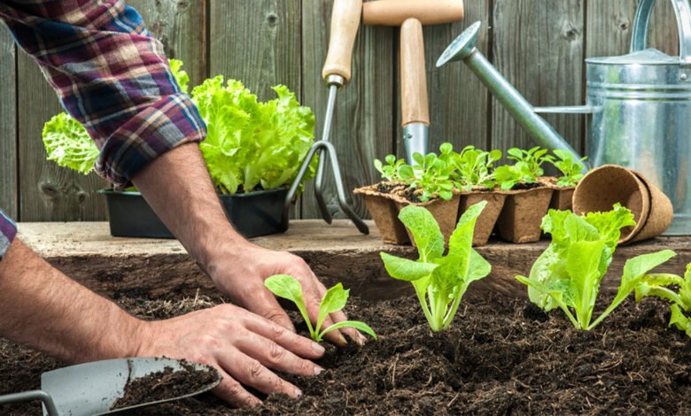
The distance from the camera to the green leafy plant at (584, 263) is 1.342 m.
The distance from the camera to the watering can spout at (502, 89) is 1.865 m.
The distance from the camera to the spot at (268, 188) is 1.845 m.
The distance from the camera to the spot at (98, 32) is 1.454 m.
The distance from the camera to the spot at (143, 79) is 1.483 m.
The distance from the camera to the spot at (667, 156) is 1.784 m.
